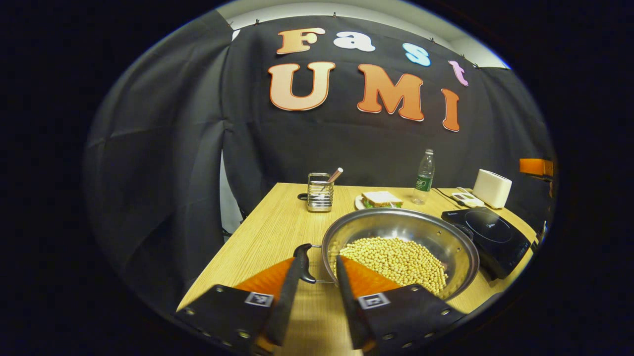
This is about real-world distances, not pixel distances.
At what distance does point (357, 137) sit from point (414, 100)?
1.252 feet

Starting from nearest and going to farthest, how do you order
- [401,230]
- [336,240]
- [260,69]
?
[336,240] < [401,230] < [260,69]

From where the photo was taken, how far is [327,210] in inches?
17.79

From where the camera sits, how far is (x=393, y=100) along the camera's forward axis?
0.597 m

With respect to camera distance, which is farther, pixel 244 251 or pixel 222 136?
pixel 222 136

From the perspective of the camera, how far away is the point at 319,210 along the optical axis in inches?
17.58

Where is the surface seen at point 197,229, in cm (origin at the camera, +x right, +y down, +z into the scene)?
(-52.6, 25.4, 51.1)

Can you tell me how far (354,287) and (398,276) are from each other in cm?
16.9

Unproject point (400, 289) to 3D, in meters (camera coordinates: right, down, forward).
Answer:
(0.054, 0.081, 0.066)

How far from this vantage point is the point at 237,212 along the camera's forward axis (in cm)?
83.2

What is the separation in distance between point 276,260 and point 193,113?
26.94 inches

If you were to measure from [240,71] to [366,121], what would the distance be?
701 mm

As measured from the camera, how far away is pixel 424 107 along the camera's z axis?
0.574 meters

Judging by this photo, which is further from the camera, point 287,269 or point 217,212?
point 217,212

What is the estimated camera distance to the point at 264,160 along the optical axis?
30.35 inches

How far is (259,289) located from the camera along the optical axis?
0.262 feet

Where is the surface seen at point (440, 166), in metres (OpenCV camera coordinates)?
(0.648, -0.071, 0.646)

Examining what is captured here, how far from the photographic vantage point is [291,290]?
86 mm

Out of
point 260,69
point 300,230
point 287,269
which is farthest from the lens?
point 260,69

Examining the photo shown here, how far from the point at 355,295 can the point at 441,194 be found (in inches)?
29.68

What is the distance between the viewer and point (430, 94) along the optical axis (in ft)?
1.772

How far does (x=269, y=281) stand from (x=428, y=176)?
570 millimetres

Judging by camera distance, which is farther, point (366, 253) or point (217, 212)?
point (217, 212)
